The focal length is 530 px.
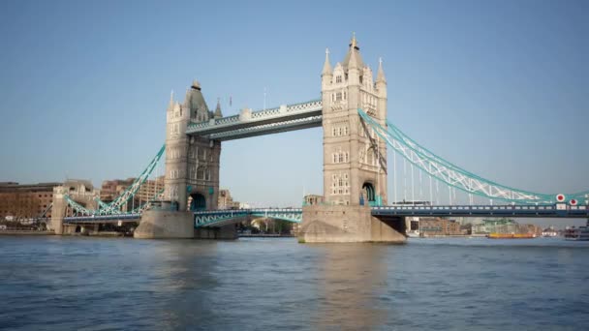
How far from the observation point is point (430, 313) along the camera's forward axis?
15523 millimetres

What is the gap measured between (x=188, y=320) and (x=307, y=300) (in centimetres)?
478

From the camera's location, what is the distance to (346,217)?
5847 cm

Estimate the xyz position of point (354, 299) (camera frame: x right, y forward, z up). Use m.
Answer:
(2.01, 17.72, -4.52)

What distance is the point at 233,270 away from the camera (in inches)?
1129

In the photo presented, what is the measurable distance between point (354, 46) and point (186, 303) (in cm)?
5393

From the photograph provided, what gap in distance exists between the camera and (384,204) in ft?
220

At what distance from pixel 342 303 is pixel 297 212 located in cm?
4980

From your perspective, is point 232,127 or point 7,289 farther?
point 232,127

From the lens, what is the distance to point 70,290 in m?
20.0

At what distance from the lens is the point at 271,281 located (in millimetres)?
23500

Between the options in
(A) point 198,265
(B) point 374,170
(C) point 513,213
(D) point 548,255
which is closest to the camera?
(A) point 198,265

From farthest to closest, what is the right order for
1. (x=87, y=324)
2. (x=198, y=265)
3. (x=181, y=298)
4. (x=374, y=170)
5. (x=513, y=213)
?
1. (x=374, y=170)
2. (x=513, y=213)
3. (x=198, y=265)
4. (x=181, y=298)
5. (x=87, y=324)

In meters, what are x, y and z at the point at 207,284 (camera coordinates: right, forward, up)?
(-3.66, 22.17, -5.01)

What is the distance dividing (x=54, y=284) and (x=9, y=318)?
26.2 ft

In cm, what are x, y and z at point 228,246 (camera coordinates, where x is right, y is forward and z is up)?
(-764, 6053, -932)

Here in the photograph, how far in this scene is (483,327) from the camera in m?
13.6

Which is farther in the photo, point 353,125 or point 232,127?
point 232,127

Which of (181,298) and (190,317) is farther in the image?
(181,298)

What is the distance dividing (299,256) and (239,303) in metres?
22.5

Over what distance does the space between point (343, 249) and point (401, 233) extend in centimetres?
2242

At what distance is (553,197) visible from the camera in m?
53.2

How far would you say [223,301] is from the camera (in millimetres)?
17547
